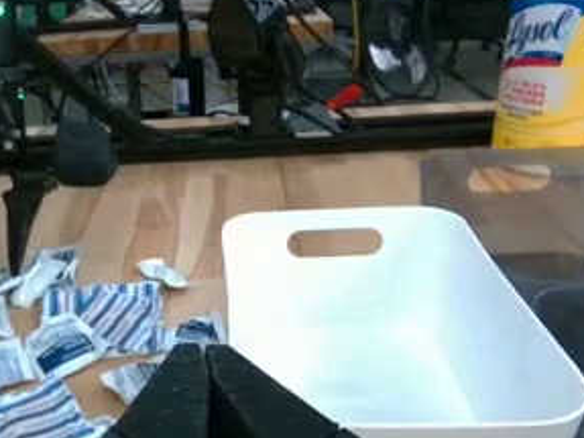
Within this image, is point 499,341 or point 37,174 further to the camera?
point 37,174

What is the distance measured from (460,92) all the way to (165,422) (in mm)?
4091

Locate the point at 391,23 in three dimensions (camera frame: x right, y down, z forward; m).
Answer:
(0.644, -1.330, 4.868)

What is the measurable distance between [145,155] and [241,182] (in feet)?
0.455

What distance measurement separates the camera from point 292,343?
424mm

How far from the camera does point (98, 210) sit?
2.053 ft

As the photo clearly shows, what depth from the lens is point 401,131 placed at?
2.624 feet

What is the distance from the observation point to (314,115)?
2.669 feet

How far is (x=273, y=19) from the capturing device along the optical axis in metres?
0.718

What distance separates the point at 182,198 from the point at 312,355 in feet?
0.959

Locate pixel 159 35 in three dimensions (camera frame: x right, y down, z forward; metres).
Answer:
(-0.355, -0.487, 1.762)

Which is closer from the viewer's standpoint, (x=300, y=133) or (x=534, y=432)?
(x=534, y=432)

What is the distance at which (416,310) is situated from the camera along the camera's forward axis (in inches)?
17.14

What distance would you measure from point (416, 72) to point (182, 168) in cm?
373.2

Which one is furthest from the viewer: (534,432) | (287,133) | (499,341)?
(287,133)

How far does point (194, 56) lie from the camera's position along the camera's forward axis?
179.3 cm

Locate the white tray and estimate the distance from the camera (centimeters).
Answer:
[526, 345], 30.7 centimeters

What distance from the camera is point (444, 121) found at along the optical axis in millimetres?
832
